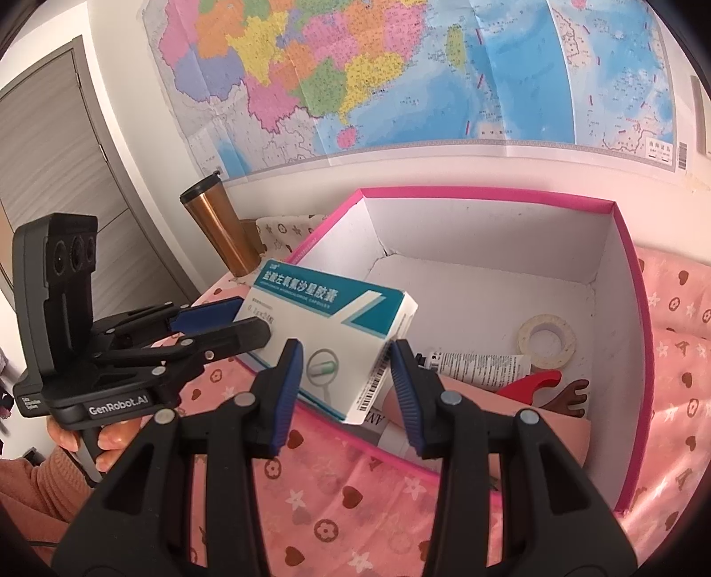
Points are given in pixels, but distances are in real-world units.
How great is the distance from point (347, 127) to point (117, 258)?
1323 mm

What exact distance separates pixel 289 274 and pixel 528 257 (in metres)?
0.244

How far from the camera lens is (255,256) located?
507 millimetres

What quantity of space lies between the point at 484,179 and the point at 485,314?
14.6 cm

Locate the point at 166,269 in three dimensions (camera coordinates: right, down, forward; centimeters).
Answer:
(-94.2, -4.8, 122.3)

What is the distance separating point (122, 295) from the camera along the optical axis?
41.14 inches

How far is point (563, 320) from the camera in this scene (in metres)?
0.192

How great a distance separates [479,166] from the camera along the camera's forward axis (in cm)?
25.1

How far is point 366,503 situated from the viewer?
0.156 m

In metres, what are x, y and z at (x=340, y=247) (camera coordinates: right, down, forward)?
(-0.005, -0.035, 0.312)

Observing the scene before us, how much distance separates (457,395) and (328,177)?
0.374 m

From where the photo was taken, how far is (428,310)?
28.2 centimetres

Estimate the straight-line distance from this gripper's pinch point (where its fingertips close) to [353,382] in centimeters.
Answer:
1.9

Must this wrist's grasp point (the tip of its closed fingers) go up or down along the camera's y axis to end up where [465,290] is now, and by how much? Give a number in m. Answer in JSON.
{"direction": "up", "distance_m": 0.023}

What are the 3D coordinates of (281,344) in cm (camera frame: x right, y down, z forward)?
(-3.5, 3.6, 14.4)

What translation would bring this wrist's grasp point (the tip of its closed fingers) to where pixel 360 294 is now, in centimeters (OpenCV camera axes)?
(0.6, -2.8, 0.5)

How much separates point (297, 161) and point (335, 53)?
0.192 meters

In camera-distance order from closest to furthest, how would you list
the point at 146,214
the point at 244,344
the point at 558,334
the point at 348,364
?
1. the point at 348,364
2. the point at 244,344
3. the point at 558,334
4. the point at 146,214

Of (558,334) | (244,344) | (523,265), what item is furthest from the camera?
(523,265)

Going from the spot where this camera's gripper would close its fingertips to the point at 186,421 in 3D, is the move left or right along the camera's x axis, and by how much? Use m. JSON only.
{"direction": "left", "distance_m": 0.051}

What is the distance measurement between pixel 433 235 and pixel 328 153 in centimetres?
18.8

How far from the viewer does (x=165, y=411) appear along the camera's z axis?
0.065 metres

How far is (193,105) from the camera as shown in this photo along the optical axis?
447 mm

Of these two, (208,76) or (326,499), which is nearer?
(326,499)

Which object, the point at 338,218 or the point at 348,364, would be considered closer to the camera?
the point at 348,364

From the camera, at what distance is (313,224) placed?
439mm
